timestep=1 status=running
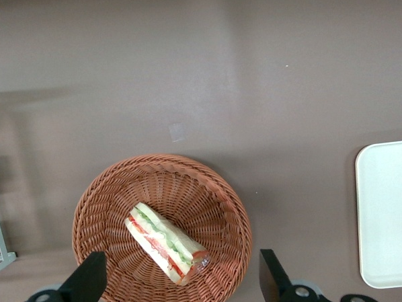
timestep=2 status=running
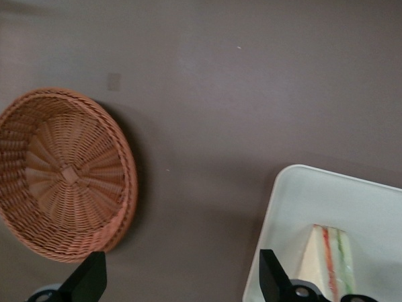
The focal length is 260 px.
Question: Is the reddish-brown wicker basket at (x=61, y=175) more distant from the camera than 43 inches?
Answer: no

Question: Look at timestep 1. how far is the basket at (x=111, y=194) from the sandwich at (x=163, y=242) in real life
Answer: 5.5 inches

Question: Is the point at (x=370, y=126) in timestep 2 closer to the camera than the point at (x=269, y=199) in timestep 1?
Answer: yes

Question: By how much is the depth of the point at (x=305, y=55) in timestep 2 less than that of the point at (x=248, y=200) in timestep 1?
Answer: 3.7 inches

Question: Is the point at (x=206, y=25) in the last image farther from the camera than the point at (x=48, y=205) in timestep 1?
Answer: no

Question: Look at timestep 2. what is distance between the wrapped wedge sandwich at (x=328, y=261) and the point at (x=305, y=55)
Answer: 11.4 inches

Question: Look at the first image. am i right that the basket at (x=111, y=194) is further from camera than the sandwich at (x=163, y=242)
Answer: yes

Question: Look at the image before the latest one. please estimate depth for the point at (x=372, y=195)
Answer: 17.9 inches

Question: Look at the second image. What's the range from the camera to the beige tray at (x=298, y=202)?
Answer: 15.3 inches

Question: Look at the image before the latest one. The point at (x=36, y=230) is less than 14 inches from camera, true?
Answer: no

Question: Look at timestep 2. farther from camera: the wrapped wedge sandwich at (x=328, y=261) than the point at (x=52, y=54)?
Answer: no

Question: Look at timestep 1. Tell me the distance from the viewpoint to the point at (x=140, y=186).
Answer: 18.1 inches

